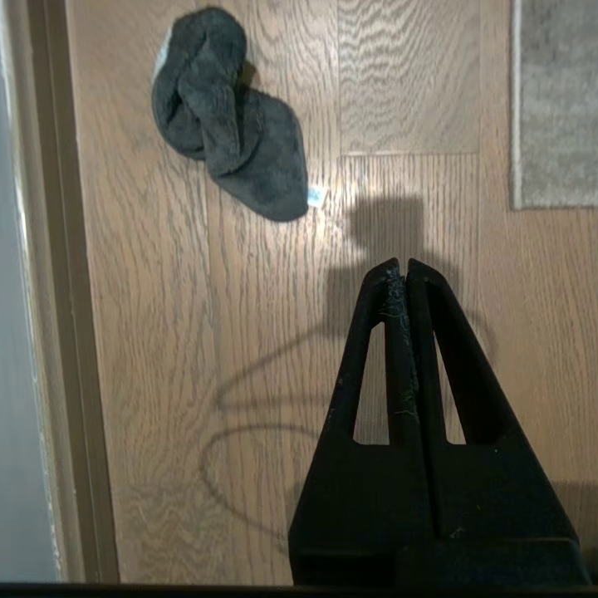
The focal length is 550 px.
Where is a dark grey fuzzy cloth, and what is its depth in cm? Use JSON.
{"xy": [225, 123], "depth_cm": 42.9}
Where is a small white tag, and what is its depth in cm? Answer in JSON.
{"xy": [317, 193], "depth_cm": 50.7}
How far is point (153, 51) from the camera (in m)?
0.488
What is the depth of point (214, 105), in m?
0.417
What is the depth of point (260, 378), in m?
0.538
